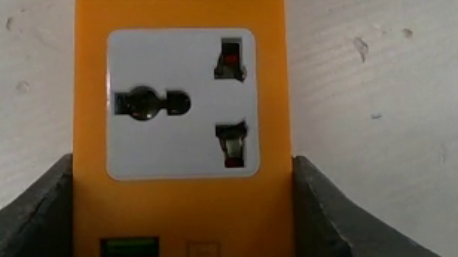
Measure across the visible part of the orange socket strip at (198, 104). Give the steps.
Physical size ≈ 4.6 cm
Opposite edges: (75, 104), (287, 104)
Size in the image = 287 - 75 = 212 px
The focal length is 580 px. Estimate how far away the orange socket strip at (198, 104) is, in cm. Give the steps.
Distance from the camera = focal length × physical size / size in the image = 580 × 4.6 / 212 = 12.6 cm
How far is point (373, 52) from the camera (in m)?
0.169
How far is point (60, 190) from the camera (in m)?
0.119
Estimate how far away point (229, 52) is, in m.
0.127
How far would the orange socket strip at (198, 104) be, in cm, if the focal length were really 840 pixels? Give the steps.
Distance from the camera = focal length × physical size / size in the image = 840 × 4.6 / 212 = 18.2 cm
